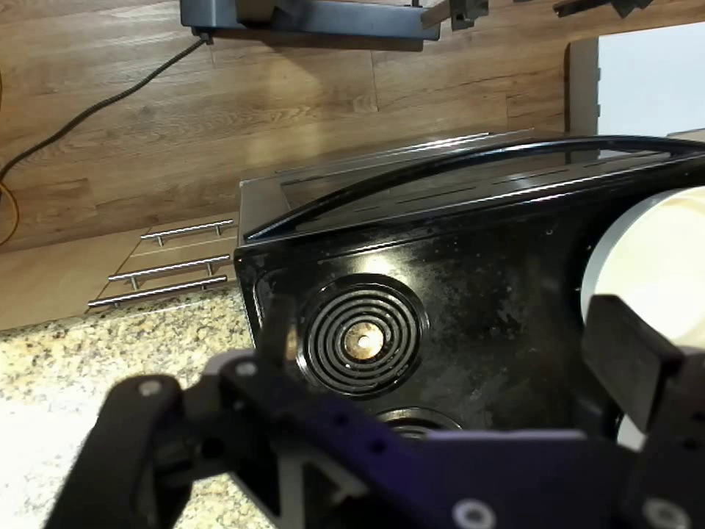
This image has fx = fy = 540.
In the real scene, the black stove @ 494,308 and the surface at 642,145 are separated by 372 mm, point to point.
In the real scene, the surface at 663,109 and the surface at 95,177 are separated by 1590 mm, point to point.
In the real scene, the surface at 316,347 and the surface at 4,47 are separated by 1164 mm, point to point.
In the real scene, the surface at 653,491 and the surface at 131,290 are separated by 824 mm, point to point.
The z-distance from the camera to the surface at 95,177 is 1414 mm.
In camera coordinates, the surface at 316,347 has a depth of 722 mm.
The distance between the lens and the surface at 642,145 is 857 mm.
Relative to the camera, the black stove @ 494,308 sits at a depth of 763 mm.
